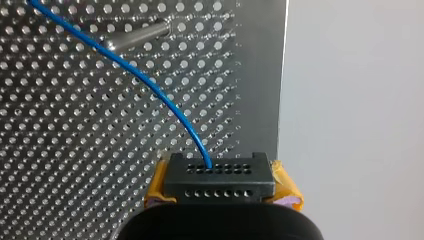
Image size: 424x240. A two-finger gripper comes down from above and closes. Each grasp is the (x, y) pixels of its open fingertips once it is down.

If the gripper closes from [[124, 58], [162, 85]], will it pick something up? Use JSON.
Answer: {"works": false, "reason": "too_narrow"}

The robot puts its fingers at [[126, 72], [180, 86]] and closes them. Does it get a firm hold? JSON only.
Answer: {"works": false, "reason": "finger_hits_object"}

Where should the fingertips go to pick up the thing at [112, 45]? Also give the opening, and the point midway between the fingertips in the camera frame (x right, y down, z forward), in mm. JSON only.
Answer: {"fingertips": [[130, 88], [157, 56]], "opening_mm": 33, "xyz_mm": [-51, -41, 222]}

